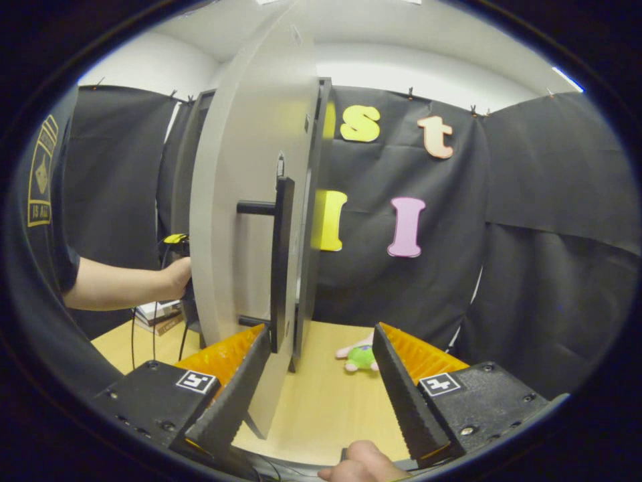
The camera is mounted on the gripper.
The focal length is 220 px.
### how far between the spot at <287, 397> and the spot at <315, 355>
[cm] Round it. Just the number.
23

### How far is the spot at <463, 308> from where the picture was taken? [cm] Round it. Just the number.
86

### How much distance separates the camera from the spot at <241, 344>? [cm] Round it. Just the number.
11

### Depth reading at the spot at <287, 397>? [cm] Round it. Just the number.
45

